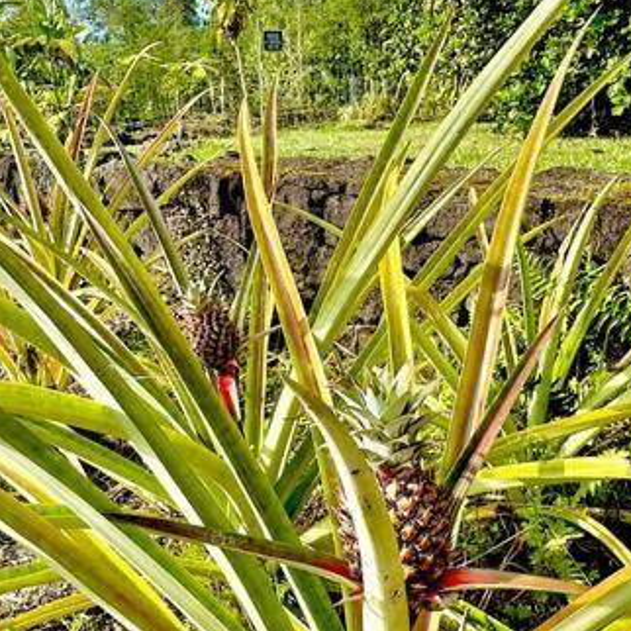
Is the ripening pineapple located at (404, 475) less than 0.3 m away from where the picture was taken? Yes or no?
no
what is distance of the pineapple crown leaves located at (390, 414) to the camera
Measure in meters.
Maybe 0.513 m.
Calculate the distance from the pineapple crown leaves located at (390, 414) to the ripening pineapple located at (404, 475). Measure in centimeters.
approx 4.1 cm
